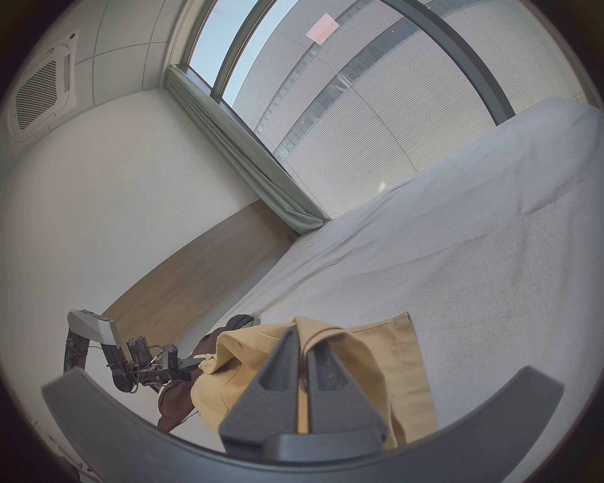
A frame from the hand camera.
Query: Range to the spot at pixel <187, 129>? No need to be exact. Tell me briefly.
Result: Looks like 1.13 meters.
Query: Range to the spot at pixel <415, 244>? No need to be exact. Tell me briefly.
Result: Looks like 0.29 meters.
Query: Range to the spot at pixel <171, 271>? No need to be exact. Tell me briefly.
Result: Looks like 0.79 meters.
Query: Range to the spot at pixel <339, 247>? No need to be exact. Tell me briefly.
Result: Looks like 0.58 meters.
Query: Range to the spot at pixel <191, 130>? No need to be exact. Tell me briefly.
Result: Looks like 1.15 meters.
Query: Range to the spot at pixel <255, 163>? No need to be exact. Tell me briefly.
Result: Looks like 1.11 meters.
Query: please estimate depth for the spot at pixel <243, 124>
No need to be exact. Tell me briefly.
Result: 1.11 meters, roughly.
